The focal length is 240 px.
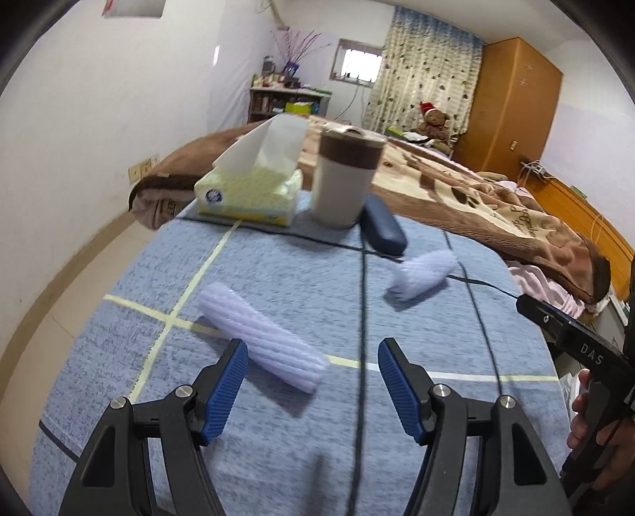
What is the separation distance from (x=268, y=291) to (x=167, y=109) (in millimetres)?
1467

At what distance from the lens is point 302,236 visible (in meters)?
0.30

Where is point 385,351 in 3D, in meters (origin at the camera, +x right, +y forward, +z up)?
(0.032, 0.104, -0.033)

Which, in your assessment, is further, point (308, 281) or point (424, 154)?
point (424, 154)

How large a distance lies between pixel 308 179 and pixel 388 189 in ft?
0.78

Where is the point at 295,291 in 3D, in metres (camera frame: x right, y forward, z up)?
(-0.019, 0.234, -0.012)

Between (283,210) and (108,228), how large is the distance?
118.8cm

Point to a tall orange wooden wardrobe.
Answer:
(512, 103)

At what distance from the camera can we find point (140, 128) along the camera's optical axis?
836mm

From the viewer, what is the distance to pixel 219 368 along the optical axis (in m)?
0.09

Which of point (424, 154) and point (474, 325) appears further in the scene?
point (424, 154)

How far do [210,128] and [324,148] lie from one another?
172.0cm

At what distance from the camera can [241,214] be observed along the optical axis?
0.970ft

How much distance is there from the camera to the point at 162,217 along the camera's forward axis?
1.785ft

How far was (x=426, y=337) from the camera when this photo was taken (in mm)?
219

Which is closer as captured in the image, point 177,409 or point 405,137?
point 177,409

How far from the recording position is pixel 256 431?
136 mm

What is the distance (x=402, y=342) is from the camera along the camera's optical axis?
21.0 centimetres
